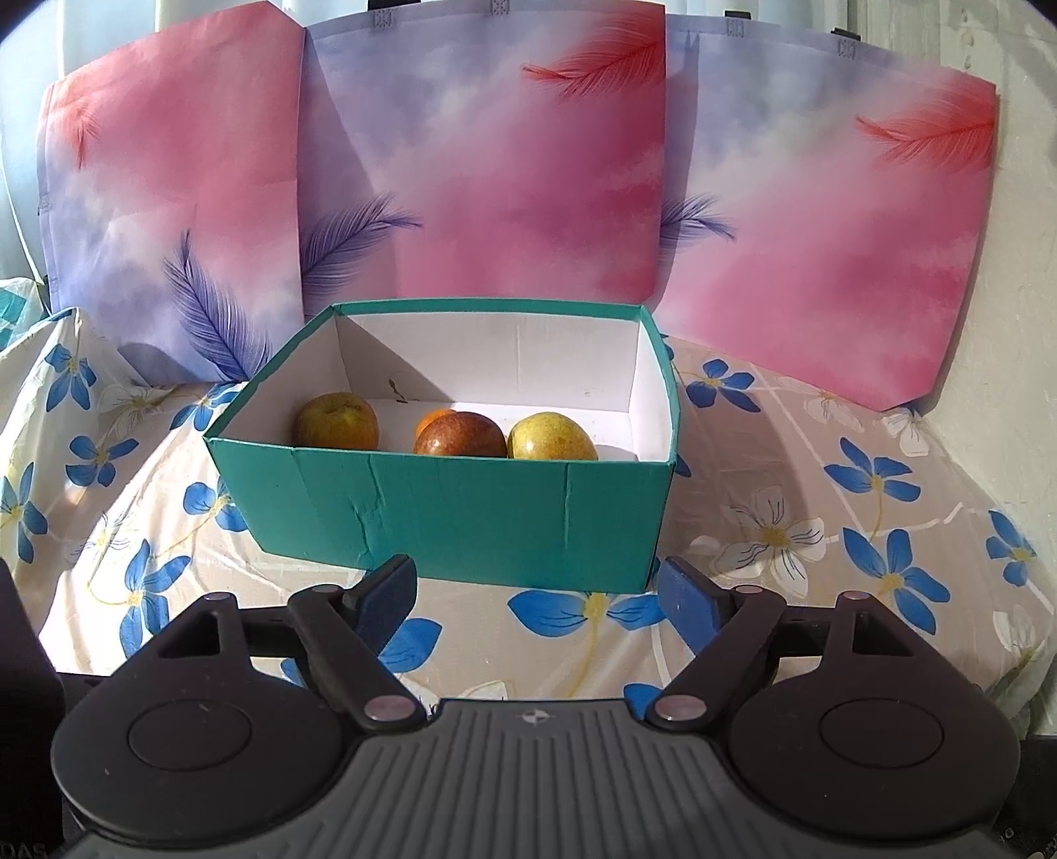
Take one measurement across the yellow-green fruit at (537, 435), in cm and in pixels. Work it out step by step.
Physical size ≈ 5.7 cm
Edges: (509, 435), (589, 436)
Size in the image = √((589 - 509)² + (436 - 435)²) = 80 px
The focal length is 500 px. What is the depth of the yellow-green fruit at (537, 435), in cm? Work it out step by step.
Depth = focal length × physical size / size in the image = 500 × 5.7 / 80 = 35.6 cm
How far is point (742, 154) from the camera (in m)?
0.43
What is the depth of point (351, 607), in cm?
9.1
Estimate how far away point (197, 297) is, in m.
0.46
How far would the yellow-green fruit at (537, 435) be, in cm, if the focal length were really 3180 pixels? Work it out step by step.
Depth = focal length × physical size / size in the image = 3180 × 5.7 / 80 = 226.6 cm
